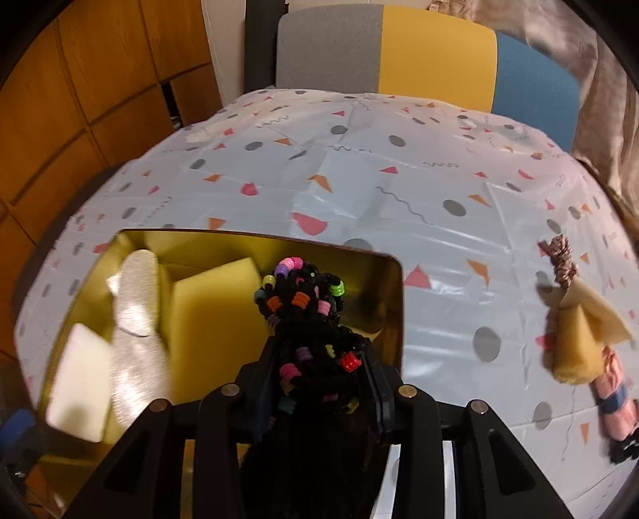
Q1. Please report the distance between the lens and point 256,140. Give it in inches.
A1. ~14.5 inches.

Q2. Please report the distance between the lens and point 295,399. Give it in inches.
A2. ~3.9 inches.

Q3. Please report the distance between the lens and point 386,186. Give it in inches.
A3. ~11.0 inches.

